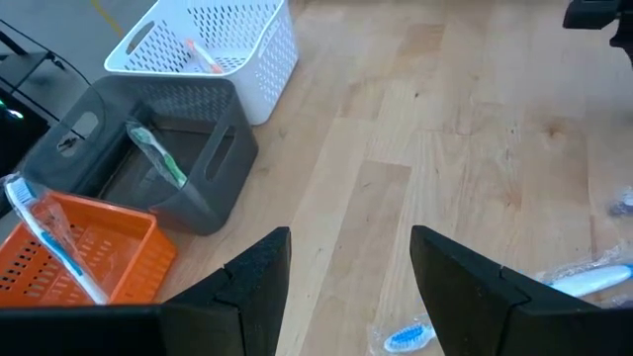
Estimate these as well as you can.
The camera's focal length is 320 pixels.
- State the distance between the gripper fingertips and the white basket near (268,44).
a: 55 centimeters
b: 29 centimeters
- b
- What movement along the gripper's own three axes takes its tips to the orange bin near (149,251)?
a: right: 15 centimeters / down: 9 centimeters / forward: 13 centimeters
b: left: 15 centimeters / up: 9 centimeters / forward: 13 centimeters
c: right: 15 centimeters / up: 9 centimeters / forward: 13 centimeters
d: left: 15 centimeters / down: 9 centimeters / forward: 13 centimeters
- d
- Work out how far left or right the grey bin near (213,188) is from the claw.
a: left: 10 centimeters
b: right: 10 centimeters
- a
- How far forward of the tool tip is the green brush near (168,160), along the tool axis?
a: 8 centimeters
b: 25 centimeters
c: 15 centimeters
- b
- How much more must the gripper move forward for its fingers to be level with the grey bin near (213,188)?
a: 35 centimeters
b: 24 centimeters
c: 51 centimeters
d: 17 centimeters
- d
- Relative to my gripper, is the green brush near (168,160) on the left or the right?
a: right
b: left
- b
- How far is the blue brush near (45,242) from the end of the gripper fingers?
a: 32 centimeters
b: 23 centimeters
- a
